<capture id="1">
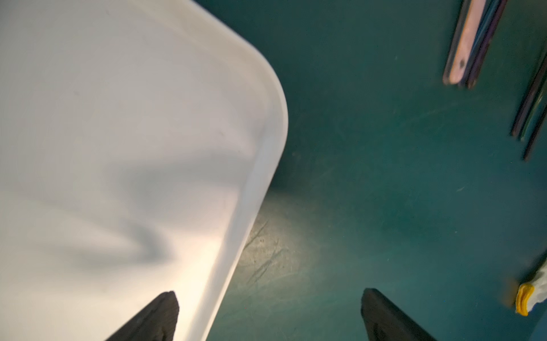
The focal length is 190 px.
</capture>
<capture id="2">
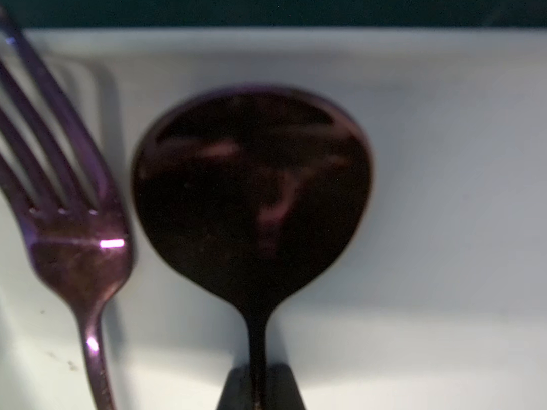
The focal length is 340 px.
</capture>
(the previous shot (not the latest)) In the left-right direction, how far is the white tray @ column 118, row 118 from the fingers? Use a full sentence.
The sideways correction needed to align the end effector with the white tray @ column 118, row 118 is 0.073 m to the left.

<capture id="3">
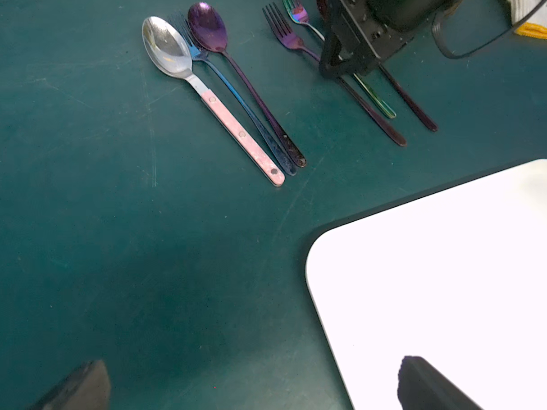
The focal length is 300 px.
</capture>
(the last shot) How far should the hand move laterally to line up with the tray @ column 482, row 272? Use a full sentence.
Measured left/right from the fingertips, the tray @ column 482, row 272 sits 0.199 m to the right.

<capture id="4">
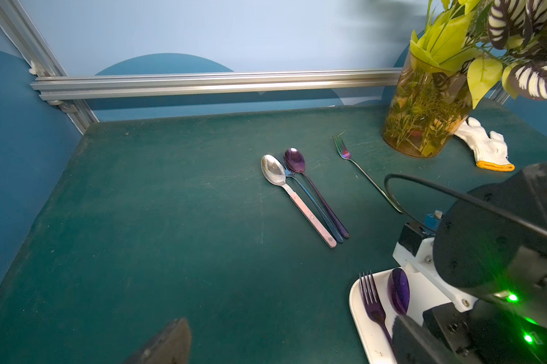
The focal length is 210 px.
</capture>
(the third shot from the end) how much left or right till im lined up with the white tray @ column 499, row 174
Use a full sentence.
The lateral offset of the white tray @ column 499, row 174 from the gripper fingertips is 0.045 m to the right.

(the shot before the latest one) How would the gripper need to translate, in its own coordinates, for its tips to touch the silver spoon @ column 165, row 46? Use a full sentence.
Expressed in the hand's own frame, the displacement to the silver spoon @ column 165, row 46 is 0.090 m to the left, 0.069 m up and 0.271 m forward.

